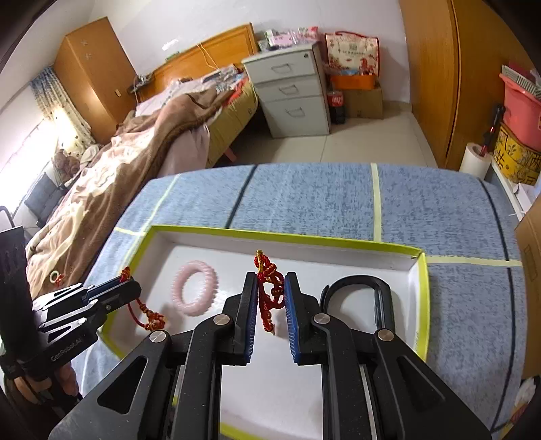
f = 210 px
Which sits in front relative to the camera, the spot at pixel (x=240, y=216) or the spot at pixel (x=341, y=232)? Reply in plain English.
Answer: The spot at pixel (x=341, y=232) is in front.
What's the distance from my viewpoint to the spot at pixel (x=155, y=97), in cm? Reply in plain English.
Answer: It's about 142.3 centimeters away.
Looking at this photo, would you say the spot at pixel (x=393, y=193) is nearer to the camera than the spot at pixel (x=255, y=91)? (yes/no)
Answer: yes
